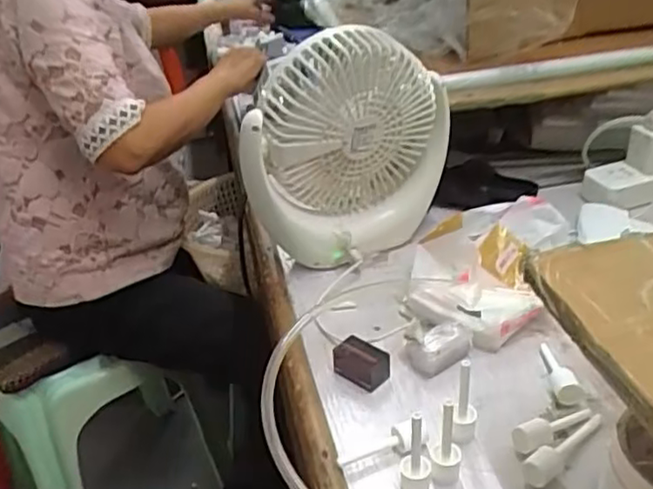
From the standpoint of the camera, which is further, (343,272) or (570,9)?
(570,9)

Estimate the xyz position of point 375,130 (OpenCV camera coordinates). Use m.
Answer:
(0.044, -0.101, 0.582)

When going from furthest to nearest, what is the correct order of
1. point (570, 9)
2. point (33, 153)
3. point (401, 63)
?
point (33, 153)
point (570, 9)
point (401, 63)

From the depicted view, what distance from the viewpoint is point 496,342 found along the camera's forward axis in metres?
0.518

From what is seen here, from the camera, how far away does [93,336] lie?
0.945 m

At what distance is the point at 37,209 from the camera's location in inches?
33.93

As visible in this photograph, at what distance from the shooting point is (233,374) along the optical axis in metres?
0.931

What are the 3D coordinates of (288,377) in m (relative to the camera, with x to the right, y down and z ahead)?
(-0.029, 0.102, 0.504)

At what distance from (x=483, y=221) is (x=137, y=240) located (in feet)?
1.729

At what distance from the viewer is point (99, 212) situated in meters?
0.897

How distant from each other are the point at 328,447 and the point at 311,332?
0.433 feet

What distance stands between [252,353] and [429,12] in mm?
508

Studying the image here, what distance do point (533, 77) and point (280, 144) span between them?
29.9 cm

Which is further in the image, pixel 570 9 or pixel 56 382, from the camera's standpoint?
pixel 56 382

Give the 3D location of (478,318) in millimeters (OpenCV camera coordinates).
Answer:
(117, 57, 508)

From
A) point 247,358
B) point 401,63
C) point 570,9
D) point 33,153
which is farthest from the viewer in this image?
point 247,358

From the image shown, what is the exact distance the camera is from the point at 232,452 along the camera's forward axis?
4.238 feet

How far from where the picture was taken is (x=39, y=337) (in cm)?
97.1

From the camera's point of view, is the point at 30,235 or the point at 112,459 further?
the point at 112,459

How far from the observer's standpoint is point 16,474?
1.190 meters

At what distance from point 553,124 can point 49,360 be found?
77.4 cm

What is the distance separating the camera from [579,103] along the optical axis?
2.684 ft

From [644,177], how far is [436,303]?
319 mm
